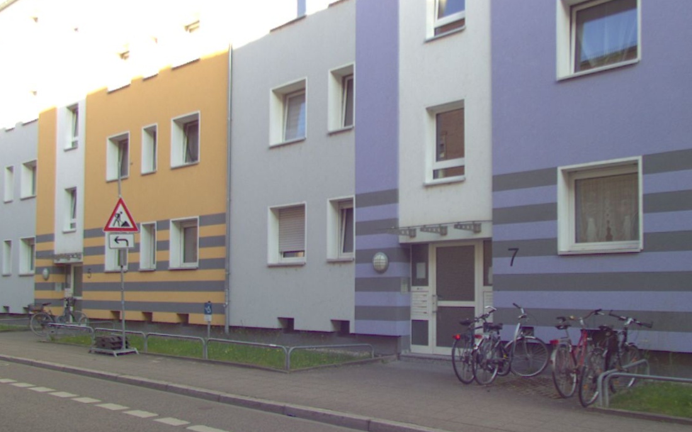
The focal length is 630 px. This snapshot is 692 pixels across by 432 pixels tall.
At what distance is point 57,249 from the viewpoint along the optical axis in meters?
21.5

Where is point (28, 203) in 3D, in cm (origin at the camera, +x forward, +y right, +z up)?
(2301, -1166, 43)

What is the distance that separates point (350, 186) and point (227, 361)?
14.0 feet

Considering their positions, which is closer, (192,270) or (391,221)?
(391,221)

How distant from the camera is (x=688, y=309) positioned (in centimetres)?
869

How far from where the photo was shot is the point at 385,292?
40.2ft

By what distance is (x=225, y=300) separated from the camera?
1566 cm

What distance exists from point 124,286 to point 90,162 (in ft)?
14.7

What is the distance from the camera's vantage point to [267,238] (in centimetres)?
1479

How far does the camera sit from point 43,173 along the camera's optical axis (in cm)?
2237

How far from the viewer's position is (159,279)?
689 inches

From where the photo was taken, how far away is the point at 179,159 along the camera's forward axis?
58.4ft

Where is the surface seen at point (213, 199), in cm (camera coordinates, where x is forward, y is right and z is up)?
(1626, -341, 39)

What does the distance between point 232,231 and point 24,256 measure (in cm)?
1200

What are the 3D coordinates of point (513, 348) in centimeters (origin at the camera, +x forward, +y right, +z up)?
(979, 263, -204)

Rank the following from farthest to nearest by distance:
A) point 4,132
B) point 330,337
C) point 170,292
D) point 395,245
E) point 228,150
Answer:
point 4,132
point 170,292
point 228,150
point 330,337
point 395,245

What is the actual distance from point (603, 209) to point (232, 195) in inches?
355

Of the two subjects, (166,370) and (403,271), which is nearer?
(166,370)

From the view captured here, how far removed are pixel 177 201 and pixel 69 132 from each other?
7199mm

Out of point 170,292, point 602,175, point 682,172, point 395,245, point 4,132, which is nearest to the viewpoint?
point 682,172

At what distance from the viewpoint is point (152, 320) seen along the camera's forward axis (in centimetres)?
1752

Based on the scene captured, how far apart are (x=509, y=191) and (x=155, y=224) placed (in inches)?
428

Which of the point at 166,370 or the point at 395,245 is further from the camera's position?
the point at 395,245
